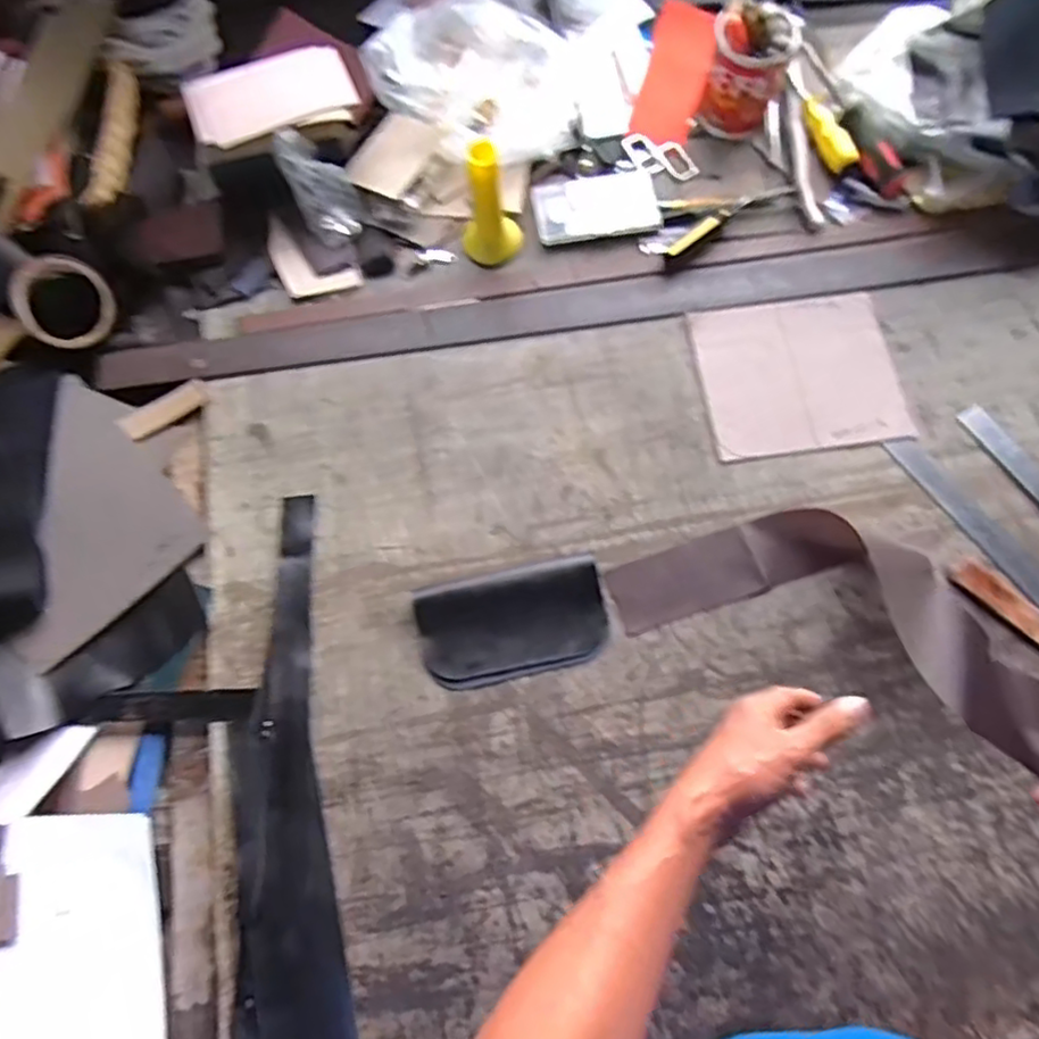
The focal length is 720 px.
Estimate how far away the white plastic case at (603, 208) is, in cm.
76.4
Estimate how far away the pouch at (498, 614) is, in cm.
62.4
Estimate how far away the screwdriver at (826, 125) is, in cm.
79.1
